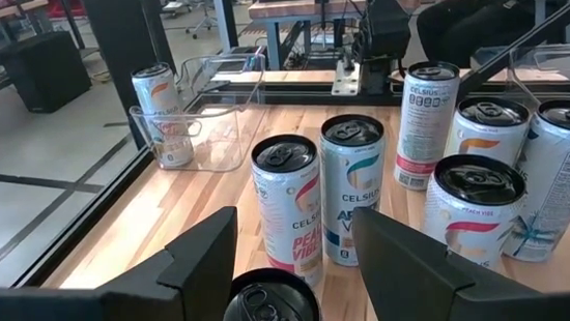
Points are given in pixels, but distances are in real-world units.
From the spot at pixel x=249, y=256 to the spot at pixel x=38, y=227 it is 1.935 meters.
The distance between the lens and the spot at pixel x=38, y=227 is 1.775 meters.
The depth gap between the spot at pixel x=221, y=194 and the farther spot at pixel x=117, y=158 is 1.794 meters.
The distance of the spot at pixel x=33, y=12 from the spot at pixel x=44, y=252 is about 3.928 meters.
The spot at pixel x=44, y=252 appears at a camera distance of 0.398 meters.
The spot at pixel x=249, y=256 sits 0.387 meters from the camera.
The camera depth at the spot at pixel x=438, y=312 is 0.064 meters.
The estimated depth of the spot at pixel x=33, y=12 from the camera is 3.223 meters.
